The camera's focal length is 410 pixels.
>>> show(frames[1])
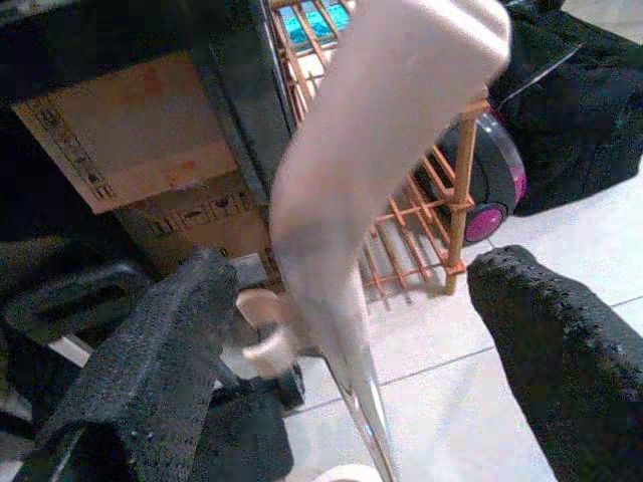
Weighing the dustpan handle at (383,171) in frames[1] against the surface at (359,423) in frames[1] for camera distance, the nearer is the dustpan handle at (383,171) in frames[1].
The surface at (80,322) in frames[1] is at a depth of 471 mm.
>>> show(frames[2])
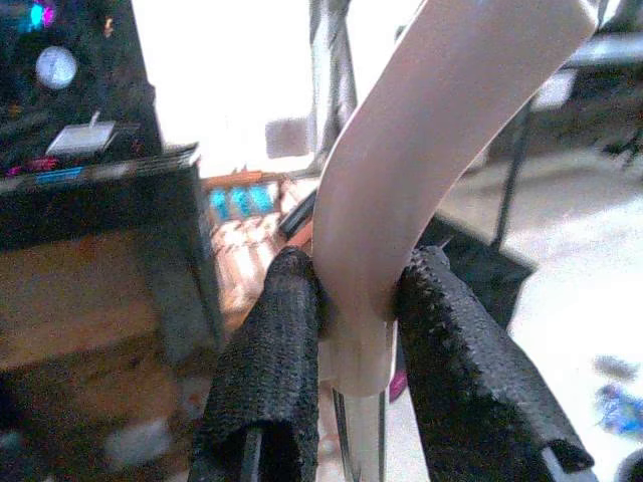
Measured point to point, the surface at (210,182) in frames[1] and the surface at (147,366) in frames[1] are 607 mm apart.
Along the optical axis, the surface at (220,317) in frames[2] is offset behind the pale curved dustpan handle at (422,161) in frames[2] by 436 mm.
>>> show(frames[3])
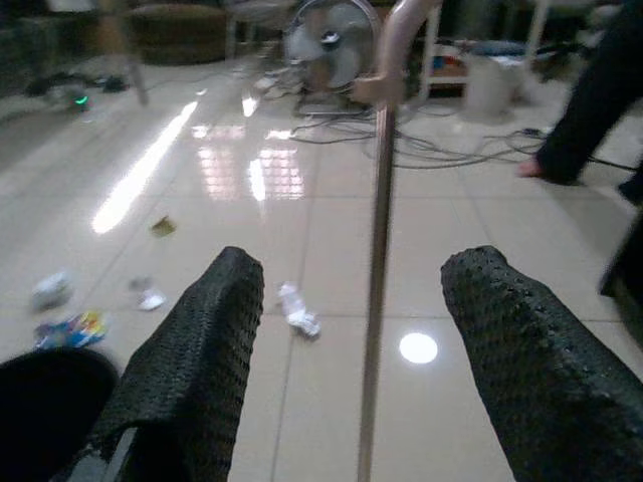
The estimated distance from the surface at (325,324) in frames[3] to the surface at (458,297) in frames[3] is 856 mm.
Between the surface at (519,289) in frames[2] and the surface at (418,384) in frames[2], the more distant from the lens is the surface at (519,289) in frames[2].
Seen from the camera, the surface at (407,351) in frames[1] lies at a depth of 783 mm.
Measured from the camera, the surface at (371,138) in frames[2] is 74 mm away.
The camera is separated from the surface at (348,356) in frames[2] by 103 mm.
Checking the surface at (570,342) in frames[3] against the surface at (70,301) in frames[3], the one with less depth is the surface at (570,342) in frames[3].
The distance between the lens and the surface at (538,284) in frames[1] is 77 mm.
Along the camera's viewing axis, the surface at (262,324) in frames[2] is 68 mm out.
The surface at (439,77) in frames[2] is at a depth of 67 mm.
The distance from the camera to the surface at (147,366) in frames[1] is 62 mm.
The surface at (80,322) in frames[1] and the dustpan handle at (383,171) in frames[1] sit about 516 mm from each other.
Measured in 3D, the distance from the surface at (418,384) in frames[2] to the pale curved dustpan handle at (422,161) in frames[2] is 41 mm.
